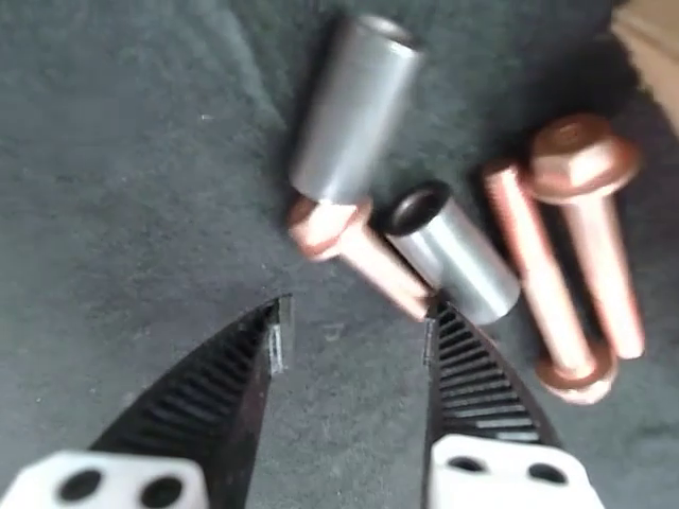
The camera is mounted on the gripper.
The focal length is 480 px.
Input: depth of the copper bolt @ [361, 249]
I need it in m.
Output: That's 0.118m.
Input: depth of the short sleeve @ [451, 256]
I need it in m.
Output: That's 0.115m.
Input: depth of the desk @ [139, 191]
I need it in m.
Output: That's 0.118m.
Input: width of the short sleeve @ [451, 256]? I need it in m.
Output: Something like 0.019m.
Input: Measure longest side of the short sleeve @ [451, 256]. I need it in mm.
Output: It measures roughly 41mm.
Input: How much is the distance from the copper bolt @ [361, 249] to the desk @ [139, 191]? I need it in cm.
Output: I'd say 5.6cm.
